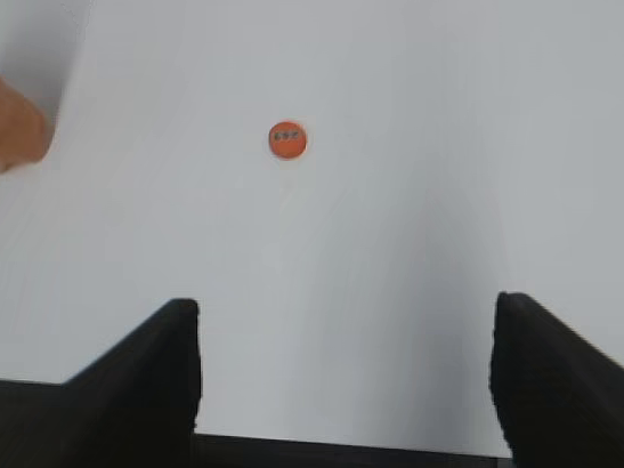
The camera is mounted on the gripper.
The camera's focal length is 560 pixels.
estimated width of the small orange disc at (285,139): 0.03 meters.
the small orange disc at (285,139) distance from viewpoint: 0.45 meters.
